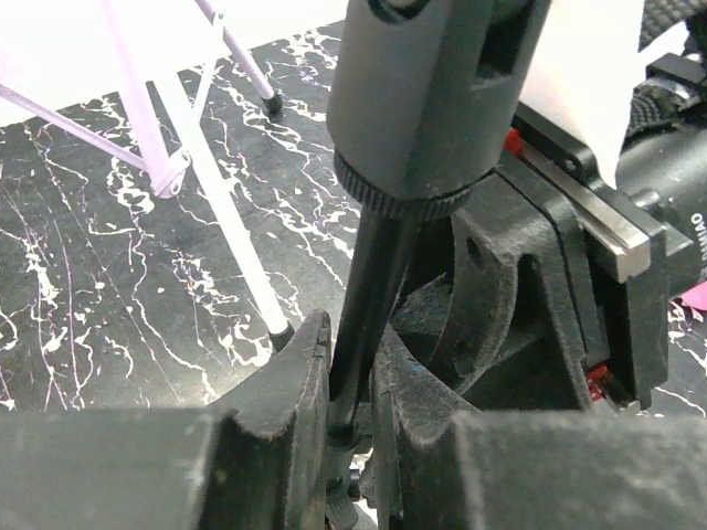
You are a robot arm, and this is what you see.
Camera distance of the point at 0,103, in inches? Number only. 19
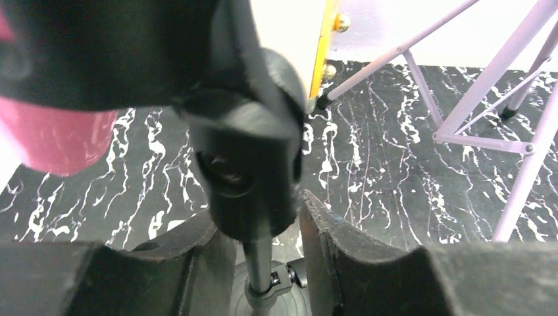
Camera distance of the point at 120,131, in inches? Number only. 17
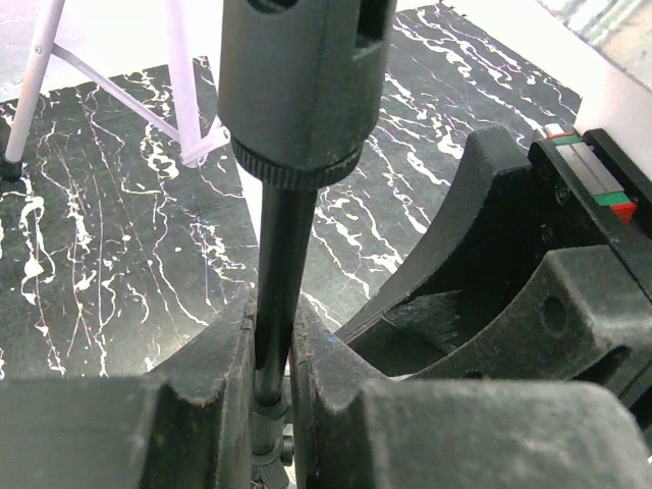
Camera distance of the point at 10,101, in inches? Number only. 19
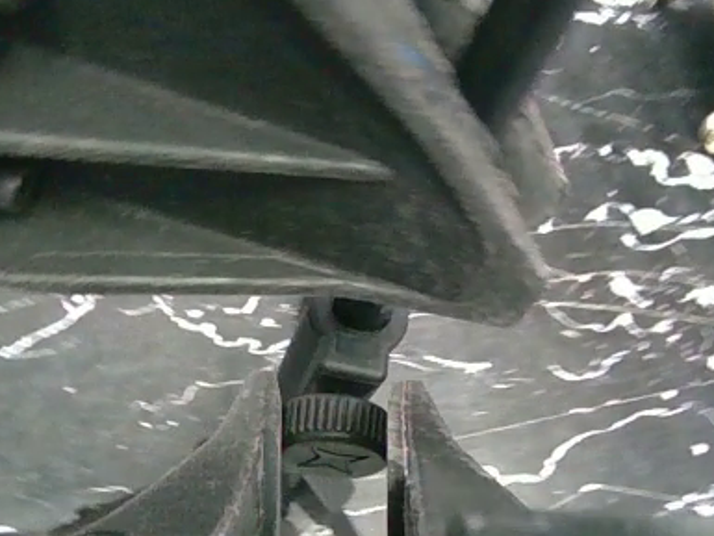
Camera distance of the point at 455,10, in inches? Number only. 4
